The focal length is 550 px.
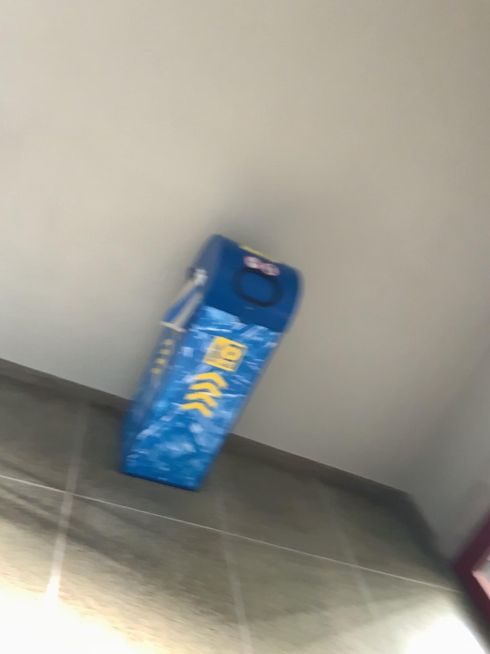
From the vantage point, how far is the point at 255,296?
2164 mm

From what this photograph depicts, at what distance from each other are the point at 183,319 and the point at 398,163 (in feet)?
4.07

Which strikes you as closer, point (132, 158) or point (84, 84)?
point (84, 84)

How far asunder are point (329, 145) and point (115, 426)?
1647 mm

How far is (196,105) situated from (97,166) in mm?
496

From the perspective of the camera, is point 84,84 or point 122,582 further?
point 84,84

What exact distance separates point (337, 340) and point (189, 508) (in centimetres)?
113

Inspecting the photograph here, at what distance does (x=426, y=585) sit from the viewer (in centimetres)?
266

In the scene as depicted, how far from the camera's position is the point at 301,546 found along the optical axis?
246cm

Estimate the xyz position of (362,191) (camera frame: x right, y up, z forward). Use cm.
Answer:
(55, 63, 257)

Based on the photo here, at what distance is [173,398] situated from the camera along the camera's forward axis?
2256mm

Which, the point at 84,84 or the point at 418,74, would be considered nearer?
the point at 84,84

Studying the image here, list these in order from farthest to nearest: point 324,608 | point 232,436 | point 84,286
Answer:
point 232,436 > point 84,286 > point 324,608

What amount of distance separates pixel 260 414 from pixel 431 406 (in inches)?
39.5

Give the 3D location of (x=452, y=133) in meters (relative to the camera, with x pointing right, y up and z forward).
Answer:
(0.95, 0.89, 2.53)

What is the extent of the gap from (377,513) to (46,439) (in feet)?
6.05

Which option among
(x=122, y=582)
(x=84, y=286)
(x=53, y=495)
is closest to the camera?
(x=122, y=582)

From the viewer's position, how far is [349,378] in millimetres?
2961

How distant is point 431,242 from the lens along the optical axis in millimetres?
2727

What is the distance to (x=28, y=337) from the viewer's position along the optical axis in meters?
2.57

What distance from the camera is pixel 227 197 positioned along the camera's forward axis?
247 cm

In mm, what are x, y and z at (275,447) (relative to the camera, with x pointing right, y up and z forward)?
(164, -681, 3051)

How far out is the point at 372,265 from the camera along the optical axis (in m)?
2.73
